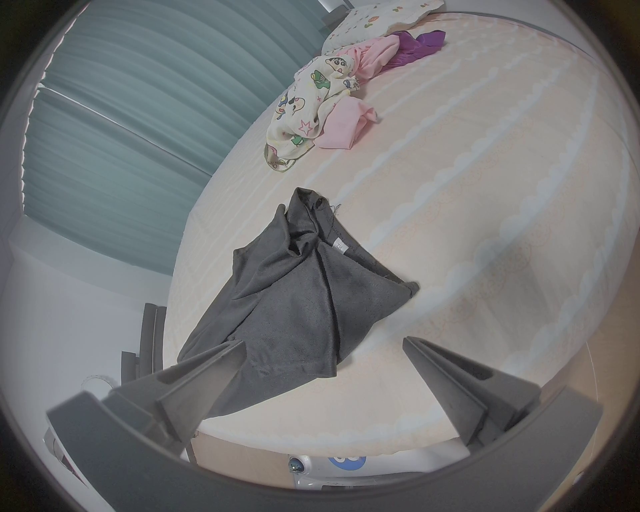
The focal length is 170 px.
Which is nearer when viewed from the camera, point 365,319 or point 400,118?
point 365,319

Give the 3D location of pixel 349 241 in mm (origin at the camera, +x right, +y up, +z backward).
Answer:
(30, 15, -177)

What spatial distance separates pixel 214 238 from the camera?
463 mm

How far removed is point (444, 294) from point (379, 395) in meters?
0.092

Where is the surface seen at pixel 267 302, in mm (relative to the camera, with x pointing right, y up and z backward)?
(-64, -56, -202)

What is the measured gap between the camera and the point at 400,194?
6.22 inches

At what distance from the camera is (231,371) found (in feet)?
0.239

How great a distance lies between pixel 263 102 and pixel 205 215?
108.9 centimetres

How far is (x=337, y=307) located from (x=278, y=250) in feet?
0.333

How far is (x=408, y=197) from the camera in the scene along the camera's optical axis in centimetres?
15.1

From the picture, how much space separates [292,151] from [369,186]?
0.186 metres

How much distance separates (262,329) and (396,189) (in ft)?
0.715

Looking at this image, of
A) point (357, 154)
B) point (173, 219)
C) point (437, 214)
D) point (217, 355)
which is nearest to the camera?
point (217, 355)

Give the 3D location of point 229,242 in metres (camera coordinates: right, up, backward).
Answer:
(-0.213, 0.031, -0.377)

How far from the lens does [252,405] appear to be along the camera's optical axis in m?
0.173

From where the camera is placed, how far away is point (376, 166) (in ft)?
0.615

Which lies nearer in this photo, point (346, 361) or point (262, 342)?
point (346, 361)

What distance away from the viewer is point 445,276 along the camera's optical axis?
112 mm

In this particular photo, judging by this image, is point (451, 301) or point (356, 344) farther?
point (356, 344)

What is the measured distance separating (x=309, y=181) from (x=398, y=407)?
29.2 cm

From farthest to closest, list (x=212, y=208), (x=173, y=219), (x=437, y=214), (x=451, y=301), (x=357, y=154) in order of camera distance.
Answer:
(x=173, y=219) > (x=212, y=208) > (x=357, y=154) > (x=437, y=214) > (x=451, y=301)

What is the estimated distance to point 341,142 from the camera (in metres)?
0.226

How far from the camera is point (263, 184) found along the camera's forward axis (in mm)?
366
